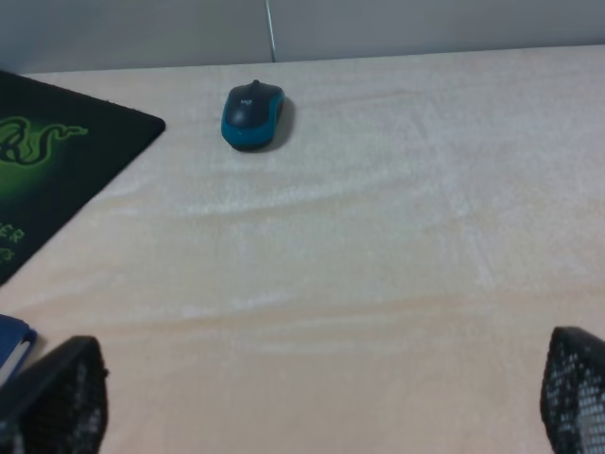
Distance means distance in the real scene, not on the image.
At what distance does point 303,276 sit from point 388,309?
2.86 inches

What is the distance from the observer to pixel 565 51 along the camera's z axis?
2.082ft

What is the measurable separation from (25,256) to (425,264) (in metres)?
0.336

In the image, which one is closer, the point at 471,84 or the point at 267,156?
the point at 267,156

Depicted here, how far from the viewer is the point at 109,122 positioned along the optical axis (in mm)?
611

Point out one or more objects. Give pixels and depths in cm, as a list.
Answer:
- mouse [252,115]: 54.6 cm

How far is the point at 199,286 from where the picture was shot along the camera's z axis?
1.494 feet

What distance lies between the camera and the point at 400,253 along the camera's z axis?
1.512ft

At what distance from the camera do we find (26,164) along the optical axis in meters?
0.573

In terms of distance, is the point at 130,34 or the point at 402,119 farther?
the point at 130,34

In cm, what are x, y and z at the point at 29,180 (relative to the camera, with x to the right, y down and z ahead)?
(-26.1, -4.9, 55.5)

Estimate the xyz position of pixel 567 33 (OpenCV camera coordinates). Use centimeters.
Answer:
(30.1, -22.2, 64.8)

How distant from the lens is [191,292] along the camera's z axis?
452 mm

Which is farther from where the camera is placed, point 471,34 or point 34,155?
point 471,34

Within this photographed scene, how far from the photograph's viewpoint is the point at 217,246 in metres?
0.483

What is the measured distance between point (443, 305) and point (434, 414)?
86mm

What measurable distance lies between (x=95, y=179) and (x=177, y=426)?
273mm

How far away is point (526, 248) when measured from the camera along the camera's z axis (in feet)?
1.486
